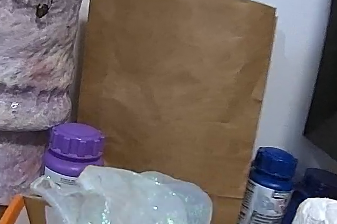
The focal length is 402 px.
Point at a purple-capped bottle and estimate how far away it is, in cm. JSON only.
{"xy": [72, 157], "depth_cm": 38.3}
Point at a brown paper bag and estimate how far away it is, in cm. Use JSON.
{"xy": [176, 103], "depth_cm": 40.8}
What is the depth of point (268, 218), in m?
0.450
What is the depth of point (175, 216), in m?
0.122
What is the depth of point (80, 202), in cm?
11.9
